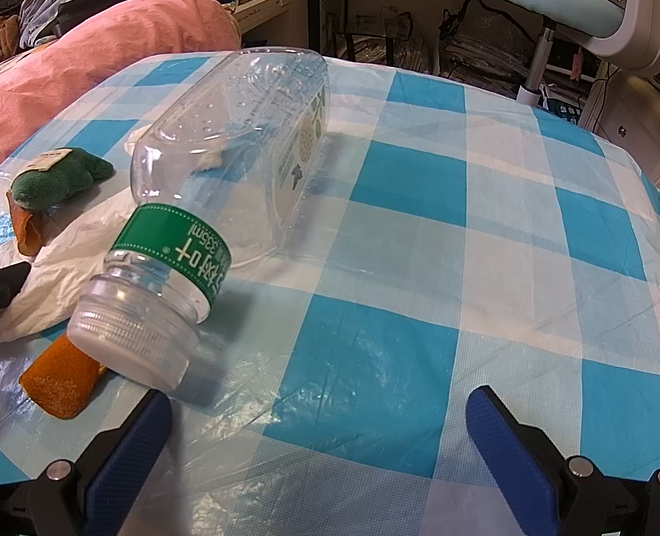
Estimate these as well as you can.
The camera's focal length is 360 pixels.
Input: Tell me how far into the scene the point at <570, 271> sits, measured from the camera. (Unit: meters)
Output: Maybe 0.142 meters.
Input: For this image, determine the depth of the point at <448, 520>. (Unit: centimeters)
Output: I'd estimate 8.5 centimeters.
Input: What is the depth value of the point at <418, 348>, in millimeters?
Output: Looks like 121 millimeters.
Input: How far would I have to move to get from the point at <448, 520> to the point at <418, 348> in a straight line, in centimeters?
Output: Best guess: 6.0 centimeters.
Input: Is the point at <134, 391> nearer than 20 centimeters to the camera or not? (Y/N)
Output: Y.
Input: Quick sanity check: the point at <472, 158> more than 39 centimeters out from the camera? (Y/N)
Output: N.
